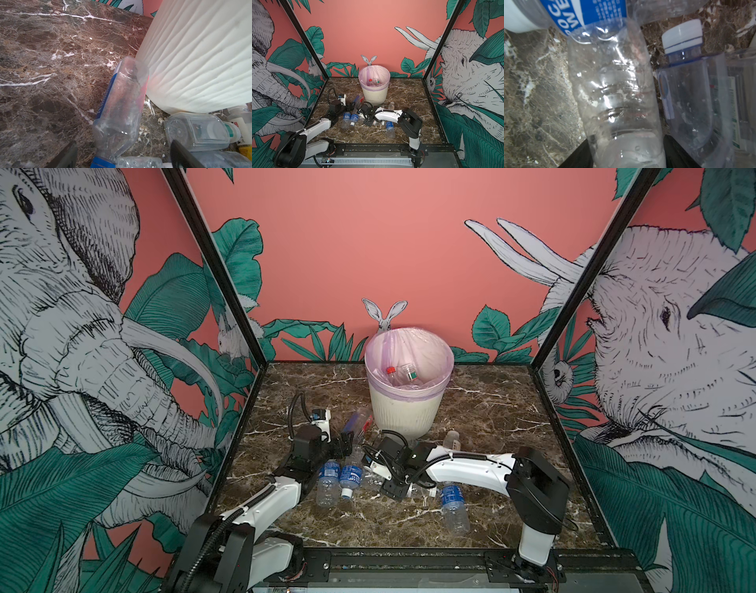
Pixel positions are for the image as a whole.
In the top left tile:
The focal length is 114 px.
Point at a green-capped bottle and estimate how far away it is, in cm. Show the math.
Pixel: (197, 132)
Edge pixels: (200, 151), (203, 114)
Size in the image = sqrt((203 - 200)^2 + (151 - 114)^2) = 37 px
True size ≈ 6.2 cm
Depth = focal length * true size / size in the image = 114 * 6.2 / 37 = 19.1 cm
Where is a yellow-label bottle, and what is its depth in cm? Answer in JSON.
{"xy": [249, 134], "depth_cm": 25.5}
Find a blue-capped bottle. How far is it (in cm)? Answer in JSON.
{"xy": [120, 109], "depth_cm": 16.1}
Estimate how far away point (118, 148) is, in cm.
14.8
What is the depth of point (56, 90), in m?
0.199
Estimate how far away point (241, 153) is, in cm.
26.3
